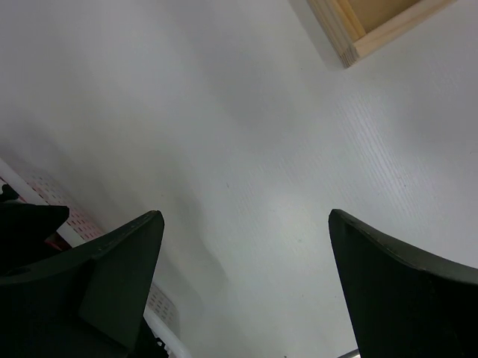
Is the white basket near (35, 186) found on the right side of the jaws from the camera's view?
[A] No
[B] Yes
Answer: A
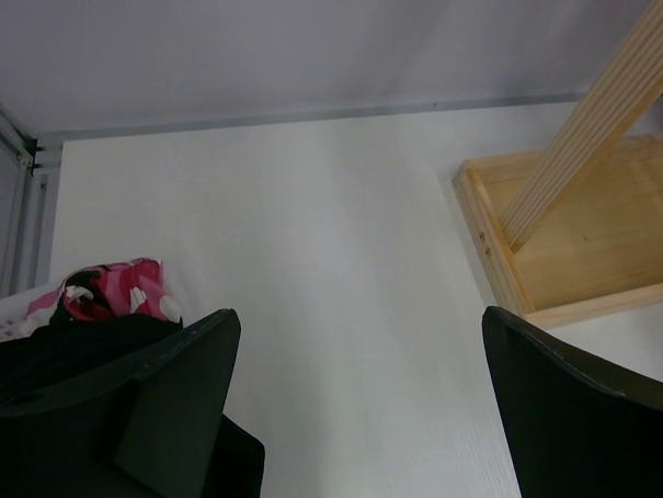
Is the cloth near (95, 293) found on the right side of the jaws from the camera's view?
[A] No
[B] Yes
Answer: A
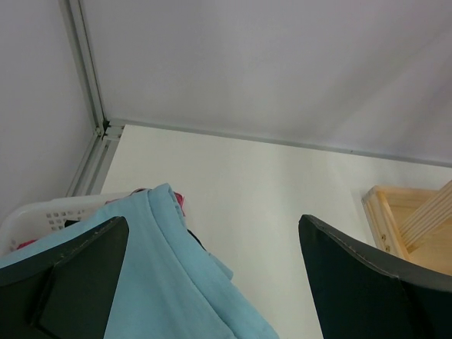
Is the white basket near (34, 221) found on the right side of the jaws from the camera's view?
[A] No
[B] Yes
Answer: A
